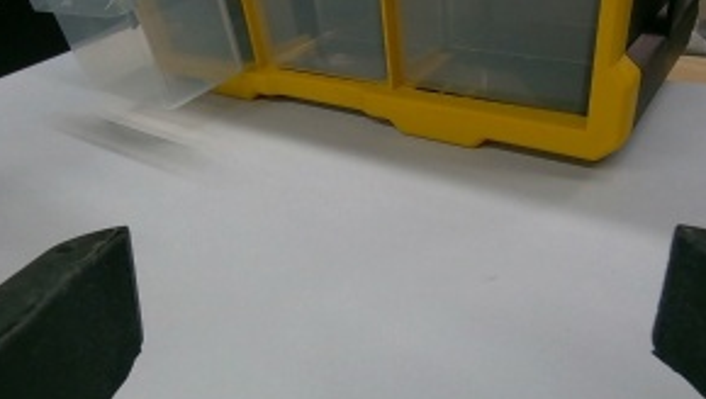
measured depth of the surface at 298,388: 0.187 m
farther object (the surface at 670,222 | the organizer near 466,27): the organizer near 466,27
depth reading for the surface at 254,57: 0.400 m
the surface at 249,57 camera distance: 0.399 m
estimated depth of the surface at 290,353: 0.201 m
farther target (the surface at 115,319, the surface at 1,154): the surface at 1,154
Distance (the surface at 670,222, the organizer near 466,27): 0.140 m
